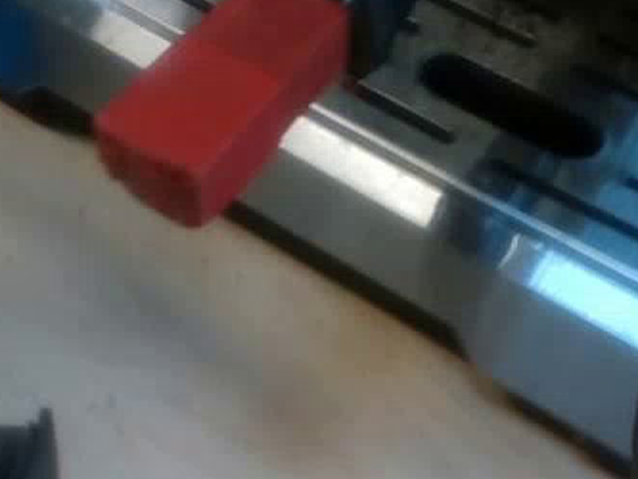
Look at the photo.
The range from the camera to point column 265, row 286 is 14.0 inches.
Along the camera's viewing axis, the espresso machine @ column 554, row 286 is 11.6 inches out.
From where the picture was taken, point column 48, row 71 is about 14.4 inches away.
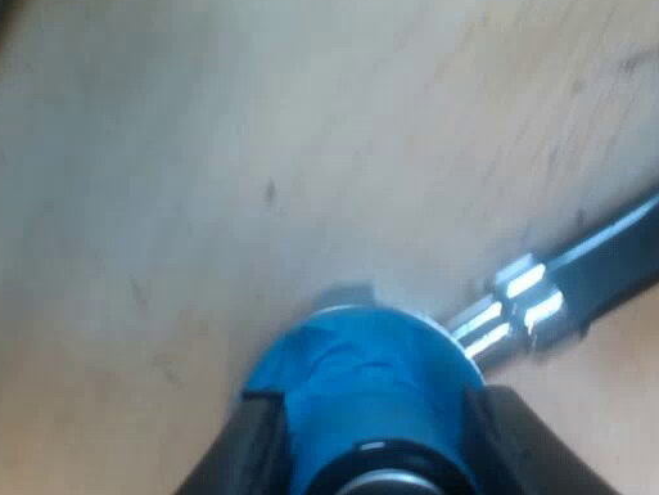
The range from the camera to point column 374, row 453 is 3.7 inches.
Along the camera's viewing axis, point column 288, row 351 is 5.7 inches out.
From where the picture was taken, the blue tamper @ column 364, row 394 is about 4.8 inches away.
